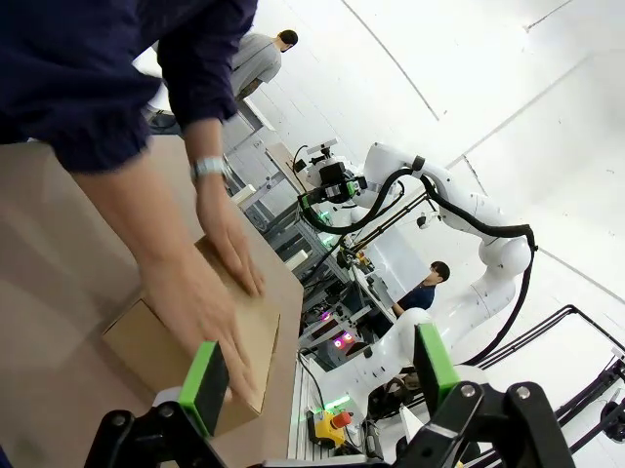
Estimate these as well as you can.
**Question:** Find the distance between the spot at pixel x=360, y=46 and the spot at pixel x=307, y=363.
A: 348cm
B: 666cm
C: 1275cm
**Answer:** A

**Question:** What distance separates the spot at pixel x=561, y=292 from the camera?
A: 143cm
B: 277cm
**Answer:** B

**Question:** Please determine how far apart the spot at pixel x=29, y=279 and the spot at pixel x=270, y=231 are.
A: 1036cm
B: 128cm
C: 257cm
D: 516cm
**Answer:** C

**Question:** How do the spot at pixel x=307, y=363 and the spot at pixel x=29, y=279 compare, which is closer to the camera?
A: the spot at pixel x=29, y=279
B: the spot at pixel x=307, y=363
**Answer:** A

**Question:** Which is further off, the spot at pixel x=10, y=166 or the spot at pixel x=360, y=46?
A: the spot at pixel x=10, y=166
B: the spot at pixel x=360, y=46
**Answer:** B

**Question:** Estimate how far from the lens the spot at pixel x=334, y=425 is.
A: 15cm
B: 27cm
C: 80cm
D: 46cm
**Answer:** C

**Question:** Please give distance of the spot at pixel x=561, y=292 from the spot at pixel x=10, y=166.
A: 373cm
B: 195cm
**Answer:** A

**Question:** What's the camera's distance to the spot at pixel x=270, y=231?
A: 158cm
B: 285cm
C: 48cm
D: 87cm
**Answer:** B

